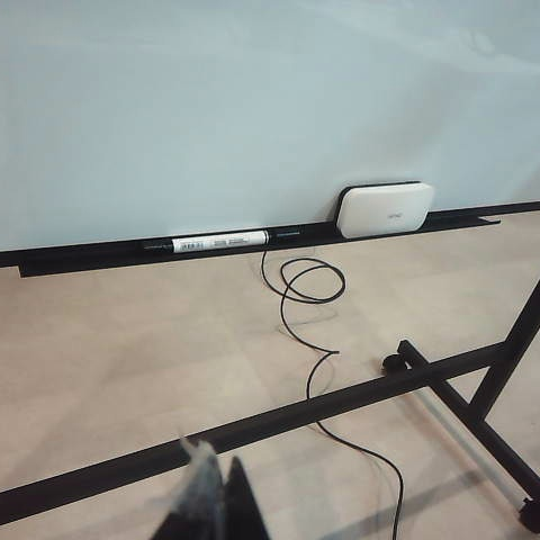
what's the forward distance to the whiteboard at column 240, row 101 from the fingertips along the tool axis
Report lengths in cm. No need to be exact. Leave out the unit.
42
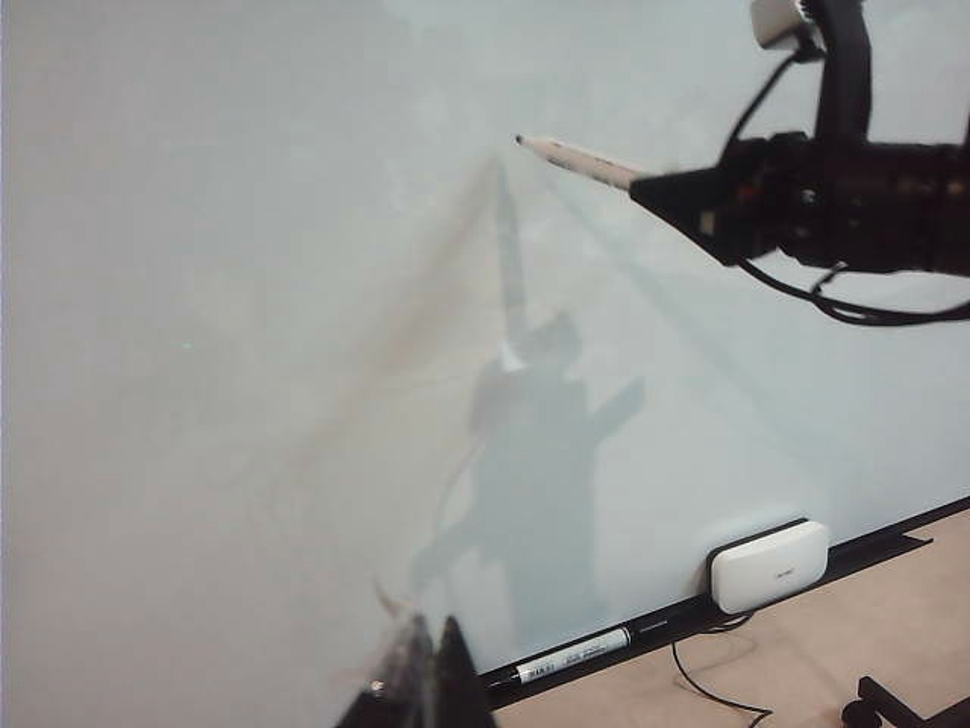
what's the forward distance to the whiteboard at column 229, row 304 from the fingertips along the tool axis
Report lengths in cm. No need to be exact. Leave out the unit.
33
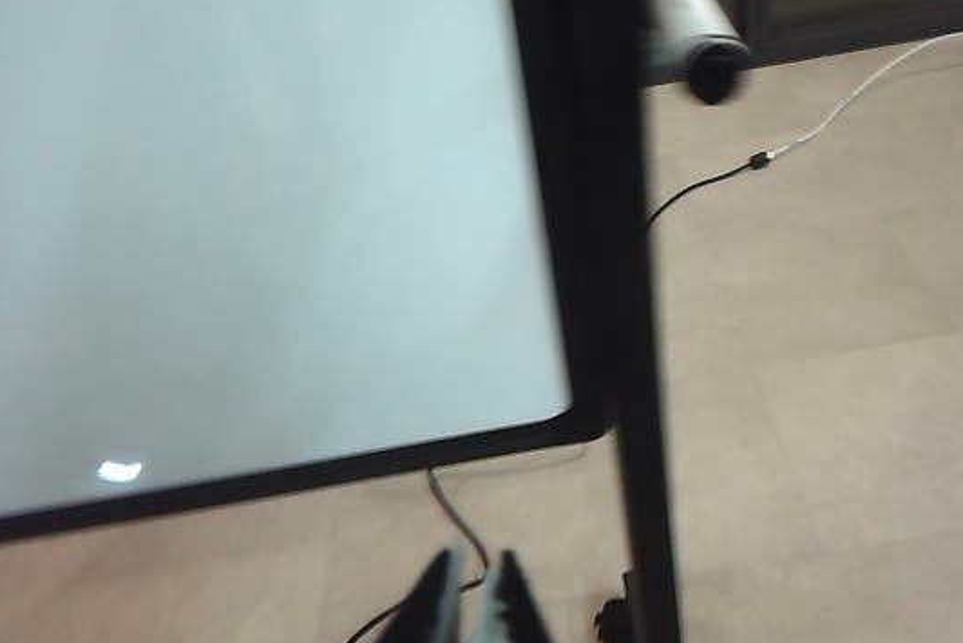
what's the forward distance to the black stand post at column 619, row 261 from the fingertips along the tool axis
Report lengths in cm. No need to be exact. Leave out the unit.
17
